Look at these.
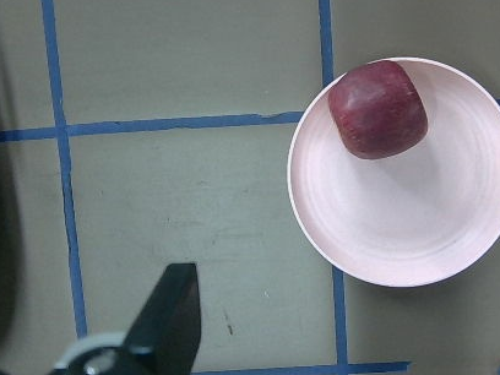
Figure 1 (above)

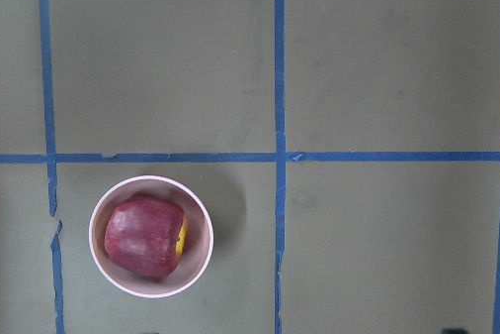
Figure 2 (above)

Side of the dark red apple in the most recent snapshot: left.
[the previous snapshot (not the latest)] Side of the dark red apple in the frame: right.
